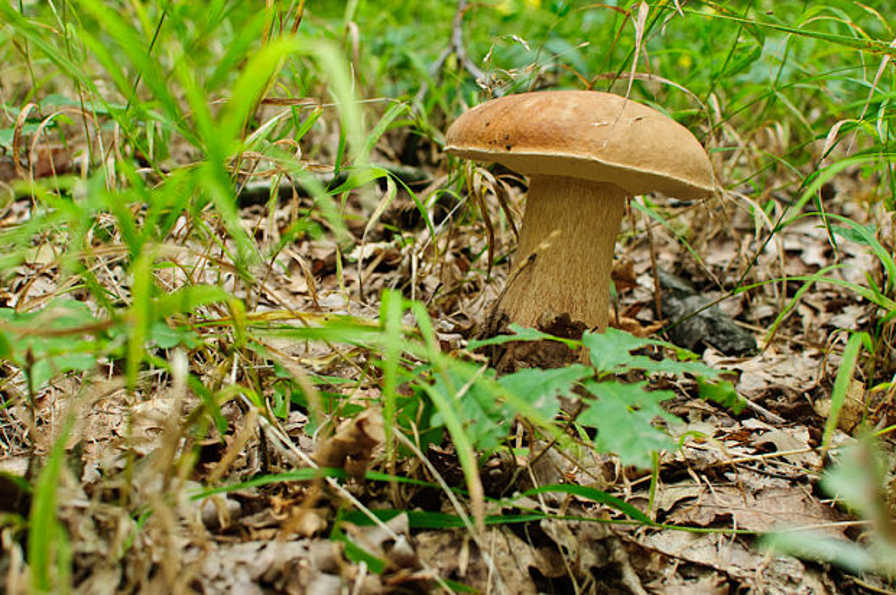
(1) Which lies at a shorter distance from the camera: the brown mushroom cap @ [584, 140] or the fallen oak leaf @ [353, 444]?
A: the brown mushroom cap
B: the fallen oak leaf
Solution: B
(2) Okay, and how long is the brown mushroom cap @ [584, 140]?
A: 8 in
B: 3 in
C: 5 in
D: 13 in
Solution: C
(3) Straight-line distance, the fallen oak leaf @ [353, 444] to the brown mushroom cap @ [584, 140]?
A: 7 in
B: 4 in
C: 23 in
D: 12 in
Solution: A
